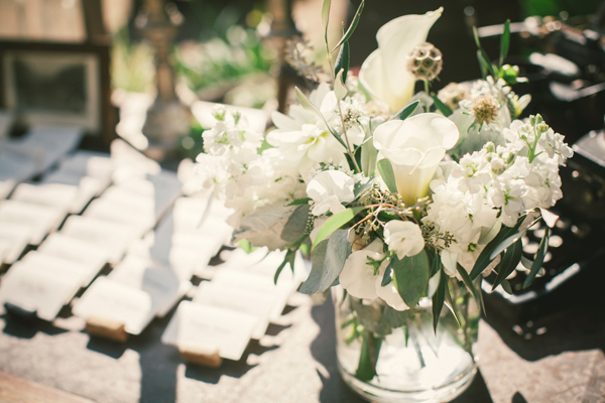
(1) So how far away from us is the green leaf at (439, 299) in this picture, in millimeters?
Solution: 441
(2) Please tell me the depth of the wooden card holder at (201, 356) as seen from the camera. (Unit: millimeters)
Solution: 591
(3) Depth of the white place card at (210, 328) from the viewer, in millimeters?
Solution: 622
(4) How far does the white calla lily at (394, 58) lie from the point of view of this shot, in millimeters?
Solution: 500
